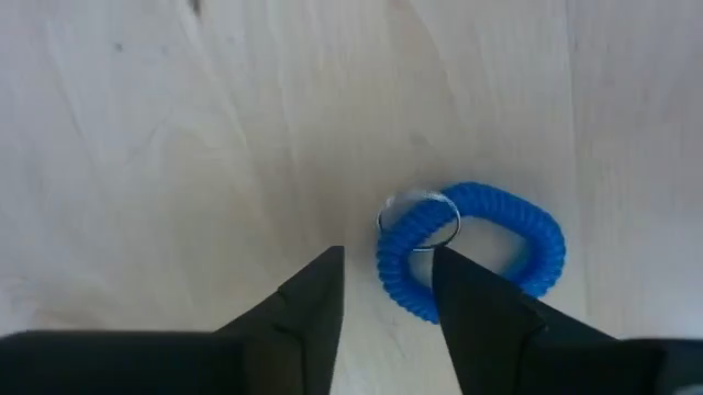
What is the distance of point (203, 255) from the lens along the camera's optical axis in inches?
4.54

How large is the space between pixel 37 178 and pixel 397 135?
111 millimetres

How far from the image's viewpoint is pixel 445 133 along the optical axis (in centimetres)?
10.6

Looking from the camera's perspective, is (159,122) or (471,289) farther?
(159,122)

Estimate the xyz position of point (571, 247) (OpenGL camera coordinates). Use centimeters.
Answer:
(7.1, -1.5, -11.6)

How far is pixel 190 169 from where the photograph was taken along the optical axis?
0.354 feet

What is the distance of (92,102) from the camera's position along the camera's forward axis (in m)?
0.102

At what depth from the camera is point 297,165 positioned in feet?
0.353

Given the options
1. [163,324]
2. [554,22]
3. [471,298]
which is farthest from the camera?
[163,324]

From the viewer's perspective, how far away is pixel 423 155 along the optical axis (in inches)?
4.23

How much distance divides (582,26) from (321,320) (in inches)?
4.13

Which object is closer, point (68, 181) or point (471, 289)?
point (471, 289)

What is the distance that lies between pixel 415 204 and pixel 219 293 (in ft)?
0.235

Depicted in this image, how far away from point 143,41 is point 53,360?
0.300 ft

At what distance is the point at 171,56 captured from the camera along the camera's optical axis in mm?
99

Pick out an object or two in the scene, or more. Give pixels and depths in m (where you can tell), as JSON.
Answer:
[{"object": "thin metal ring", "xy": [419, 219]}, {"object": "pale wooden bench", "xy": [165, 132], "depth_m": 0.105}]

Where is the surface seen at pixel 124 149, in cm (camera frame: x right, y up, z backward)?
(-6.9, 1.5, -10.6)

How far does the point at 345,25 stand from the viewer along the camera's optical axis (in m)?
0.098
